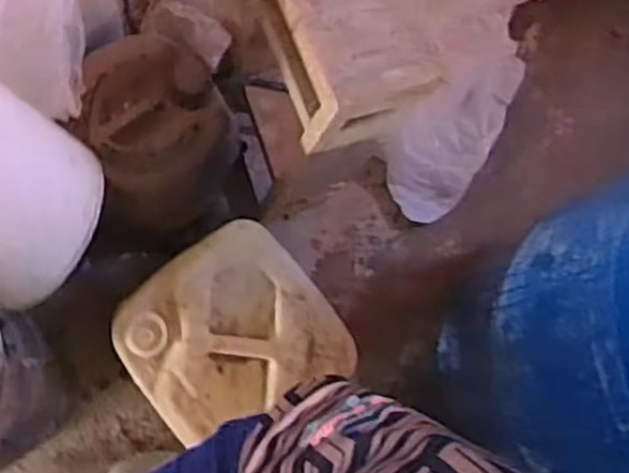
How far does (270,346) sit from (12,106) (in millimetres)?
490

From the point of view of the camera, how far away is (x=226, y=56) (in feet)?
4.674

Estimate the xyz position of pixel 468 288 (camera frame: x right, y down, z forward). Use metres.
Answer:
(0.257, 0.084, 1.432)

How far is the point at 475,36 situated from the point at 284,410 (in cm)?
133.6

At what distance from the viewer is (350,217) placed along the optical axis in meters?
1.560

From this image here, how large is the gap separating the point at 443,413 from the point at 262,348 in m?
0.512

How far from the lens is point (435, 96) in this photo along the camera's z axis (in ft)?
5.198

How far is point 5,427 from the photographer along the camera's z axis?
1.038m

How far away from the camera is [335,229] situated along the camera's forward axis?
153.6 cm

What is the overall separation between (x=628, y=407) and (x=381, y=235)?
2.225ft

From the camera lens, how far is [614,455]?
3.194ft

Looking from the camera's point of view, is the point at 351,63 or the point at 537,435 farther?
the point at 537,435

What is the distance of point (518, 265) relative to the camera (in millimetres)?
1186

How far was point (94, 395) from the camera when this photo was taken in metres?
1.399

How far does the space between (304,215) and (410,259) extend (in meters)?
0.218

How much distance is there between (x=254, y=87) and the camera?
127.9cm

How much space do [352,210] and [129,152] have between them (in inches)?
22.13

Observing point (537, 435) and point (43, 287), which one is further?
point (537, 435)

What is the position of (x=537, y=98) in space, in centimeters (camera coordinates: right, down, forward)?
(42.1, -27.5, 156.7)

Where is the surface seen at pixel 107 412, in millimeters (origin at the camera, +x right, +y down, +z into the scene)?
(-388, 328, 1400)

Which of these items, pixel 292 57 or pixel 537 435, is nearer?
pixel 292 57
